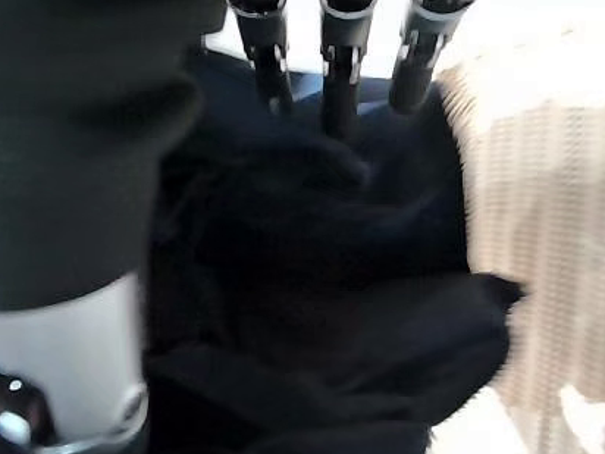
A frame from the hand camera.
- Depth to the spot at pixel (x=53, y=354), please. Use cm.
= 7.3
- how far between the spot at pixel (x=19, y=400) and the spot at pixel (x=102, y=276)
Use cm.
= 2.7
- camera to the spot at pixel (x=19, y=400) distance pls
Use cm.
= 7.5
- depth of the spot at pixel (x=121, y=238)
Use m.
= 0.069
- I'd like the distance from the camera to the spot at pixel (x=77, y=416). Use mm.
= 80
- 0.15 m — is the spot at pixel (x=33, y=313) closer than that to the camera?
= yes
